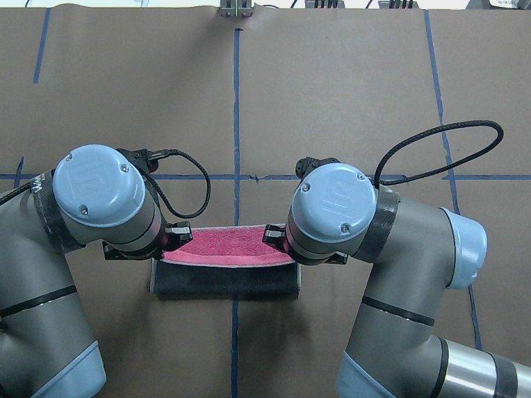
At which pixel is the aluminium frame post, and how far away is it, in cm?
(235, 1), 98.9 cm
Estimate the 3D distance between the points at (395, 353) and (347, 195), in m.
0.160
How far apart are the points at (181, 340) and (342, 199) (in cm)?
43.7
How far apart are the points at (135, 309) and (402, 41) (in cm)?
76.5
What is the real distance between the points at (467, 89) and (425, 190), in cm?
25.1
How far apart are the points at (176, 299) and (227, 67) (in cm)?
48.2
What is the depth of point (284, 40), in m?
1.016
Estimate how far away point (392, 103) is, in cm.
95.8
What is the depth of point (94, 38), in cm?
101.2
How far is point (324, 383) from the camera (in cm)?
76.9
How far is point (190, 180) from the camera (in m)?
0.893
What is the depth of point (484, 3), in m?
1.092
